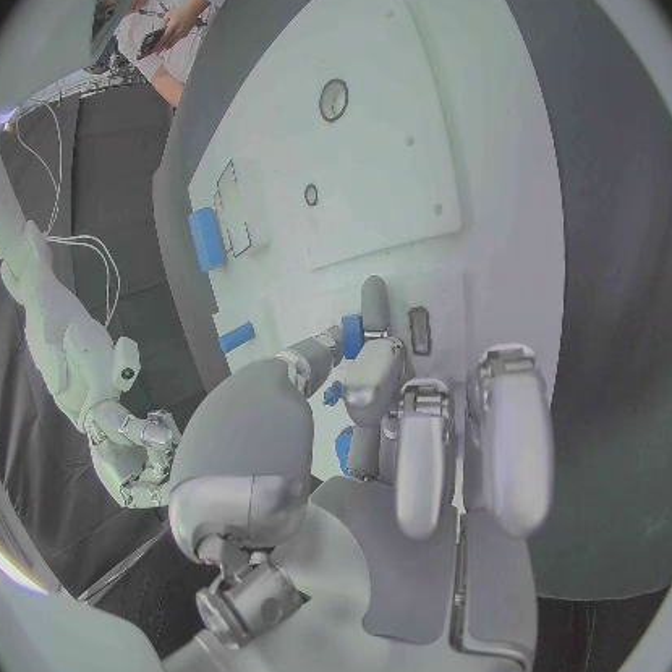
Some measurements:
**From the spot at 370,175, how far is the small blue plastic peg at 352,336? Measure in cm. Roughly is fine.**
8 centimetres

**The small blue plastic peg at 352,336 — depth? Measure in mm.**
132 millimetres

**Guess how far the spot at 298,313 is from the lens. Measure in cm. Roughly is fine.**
19 centimetres

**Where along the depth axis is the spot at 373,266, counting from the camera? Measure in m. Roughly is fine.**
0.13 metres

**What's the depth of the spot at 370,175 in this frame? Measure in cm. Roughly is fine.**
11 centimetres

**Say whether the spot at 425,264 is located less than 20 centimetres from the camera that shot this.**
Yes

